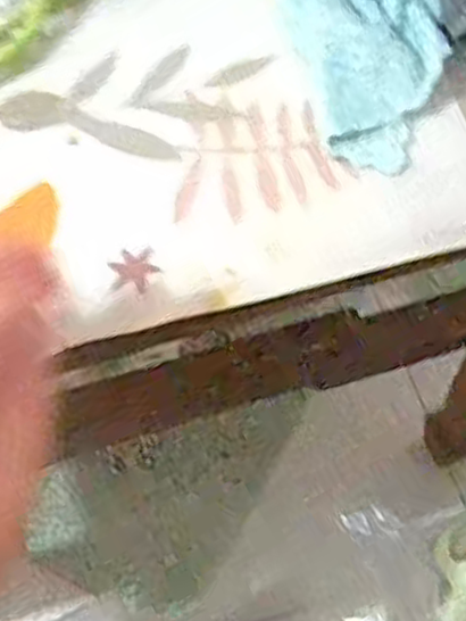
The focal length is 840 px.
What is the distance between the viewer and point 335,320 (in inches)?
20.13

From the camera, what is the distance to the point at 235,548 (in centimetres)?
77.9

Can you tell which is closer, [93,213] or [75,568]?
[93,213]

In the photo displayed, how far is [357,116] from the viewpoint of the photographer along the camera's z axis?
0.363m

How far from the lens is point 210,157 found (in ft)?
1.186

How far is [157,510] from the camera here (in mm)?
793

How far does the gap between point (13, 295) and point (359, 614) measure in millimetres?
599

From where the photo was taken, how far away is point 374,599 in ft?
2.477

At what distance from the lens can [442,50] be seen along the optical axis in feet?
1.200

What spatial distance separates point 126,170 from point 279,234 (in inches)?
2.76

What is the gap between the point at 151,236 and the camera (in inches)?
13.44

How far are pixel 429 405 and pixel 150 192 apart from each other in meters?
0.557

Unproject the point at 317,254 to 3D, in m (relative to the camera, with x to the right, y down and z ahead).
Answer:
(0.035, -0.023, 0.343)

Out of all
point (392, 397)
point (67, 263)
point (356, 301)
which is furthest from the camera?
point (392, 397)

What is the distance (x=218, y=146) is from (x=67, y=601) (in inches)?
21.54

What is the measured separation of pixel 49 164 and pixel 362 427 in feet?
1.806

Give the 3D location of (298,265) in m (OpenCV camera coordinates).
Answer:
(0.027, -0.018, 0.341)

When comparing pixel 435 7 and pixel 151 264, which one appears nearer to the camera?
pixel 151 264

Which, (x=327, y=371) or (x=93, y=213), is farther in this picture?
(x=327, y=371)

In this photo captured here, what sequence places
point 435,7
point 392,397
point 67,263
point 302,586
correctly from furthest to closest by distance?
1. point 392,397
2. point 302,586
3. point 435,7
4. point 67,263

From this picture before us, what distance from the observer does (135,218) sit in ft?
1.133

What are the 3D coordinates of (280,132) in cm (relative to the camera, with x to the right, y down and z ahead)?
(2.1, -7.7, 36.6)

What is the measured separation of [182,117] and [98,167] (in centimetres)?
4.5
